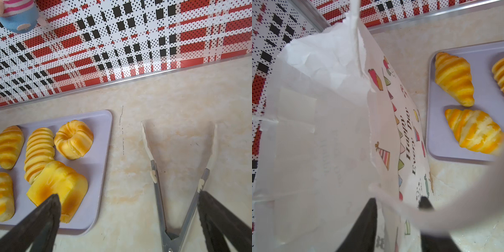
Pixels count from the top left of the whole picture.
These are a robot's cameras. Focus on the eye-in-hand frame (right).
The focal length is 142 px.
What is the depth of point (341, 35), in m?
0.143
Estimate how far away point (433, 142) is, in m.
0.342
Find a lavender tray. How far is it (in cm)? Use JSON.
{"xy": [435, 140], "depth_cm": 34.1}
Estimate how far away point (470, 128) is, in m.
0.281
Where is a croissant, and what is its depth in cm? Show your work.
Pixel: (454, 78)
Opposite edges: (435, 80), (471, 78)
Apparent span = √((471 − 435)² + (80 − 78)²) = 36 px
Actual span ≈ 8.0 cm
Distance = focal length × actual span ÷ apparent span = 142 × 8.0 ÷ 36 = 31.6 cm
